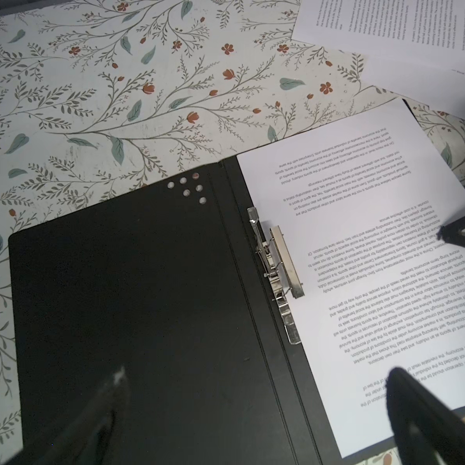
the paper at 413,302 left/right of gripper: right
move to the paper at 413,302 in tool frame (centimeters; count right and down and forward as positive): (+16, +9, +14)
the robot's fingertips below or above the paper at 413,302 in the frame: below
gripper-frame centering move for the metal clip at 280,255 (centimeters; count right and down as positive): (+3, +5)
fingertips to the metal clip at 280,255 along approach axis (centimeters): 16
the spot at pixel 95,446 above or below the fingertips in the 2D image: below
